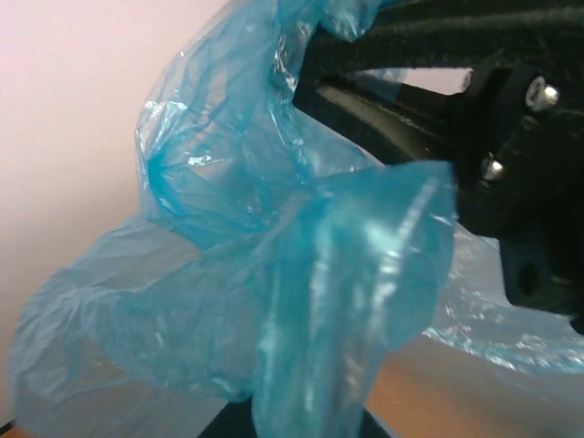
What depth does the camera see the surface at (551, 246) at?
3.3 in
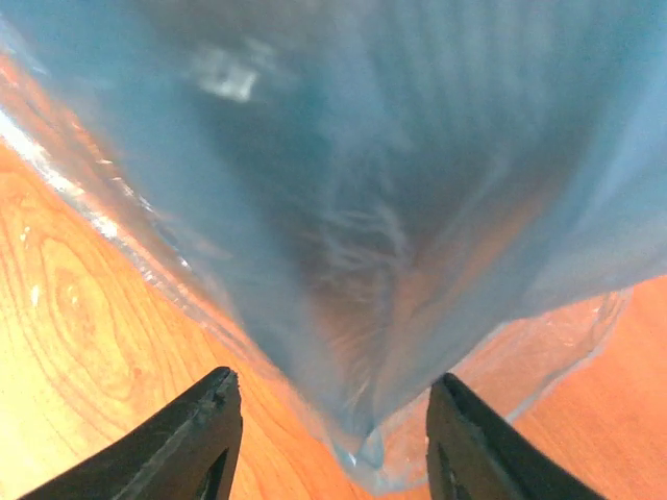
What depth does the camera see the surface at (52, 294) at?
8.7 in
